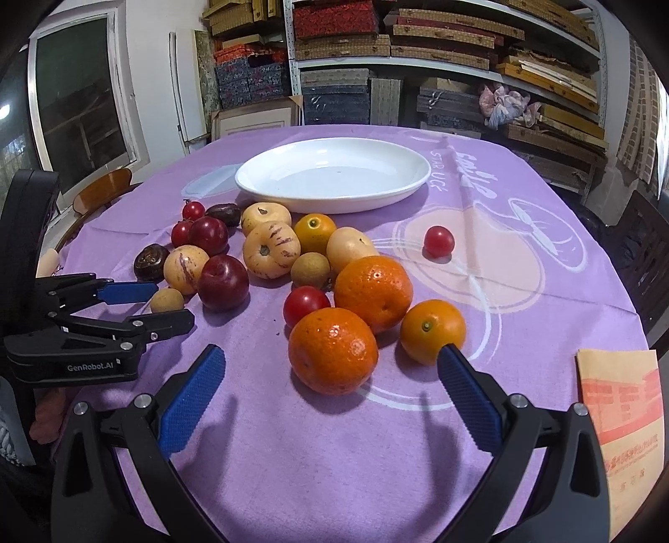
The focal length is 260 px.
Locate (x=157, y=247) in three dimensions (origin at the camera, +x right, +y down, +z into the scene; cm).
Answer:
(-17.7, -2.8, 21.8)

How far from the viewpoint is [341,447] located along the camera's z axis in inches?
4.31

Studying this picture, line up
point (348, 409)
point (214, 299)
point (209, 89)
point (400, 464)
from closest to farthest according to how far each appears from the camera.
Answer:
1. point (400, 464)
2. point (348, 409)
3. point (214, 299)
4. point (209, 89)

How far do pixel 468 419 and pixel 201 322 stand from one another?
0.18 meters

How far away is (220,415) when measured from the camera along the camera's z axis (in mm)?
122

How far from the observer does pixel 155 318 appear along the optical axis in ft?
0.43

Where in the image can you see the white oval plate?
(335, 178)

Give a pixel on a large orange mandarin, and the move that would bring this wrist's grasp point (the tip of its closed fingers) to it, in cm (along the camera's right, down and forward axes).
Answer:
(333, 350), offset (0.0, -0.3, -1.9)

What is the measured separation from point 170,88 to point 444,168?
1629 millimetres

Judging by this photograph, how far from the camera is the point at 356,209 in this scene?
244 mm

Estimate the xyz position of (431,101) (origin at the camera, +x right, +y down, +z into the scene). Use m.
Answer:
(0.537, -0.927, 1.060)

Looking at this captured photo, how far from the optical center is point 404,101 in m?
1.19

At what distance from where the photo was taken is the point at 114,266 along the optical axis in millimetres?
241

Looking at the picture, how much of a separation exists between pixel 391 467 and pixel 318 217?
0.588ft

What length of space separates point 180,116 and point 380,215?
1629 mm

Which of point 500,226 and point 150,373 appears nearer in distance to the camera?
point 150,373

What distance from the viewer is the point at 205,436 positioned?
0.11m

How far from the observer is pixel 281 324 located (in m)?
0.17

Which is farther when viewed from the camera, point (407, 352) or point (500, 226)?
point (500, 226)
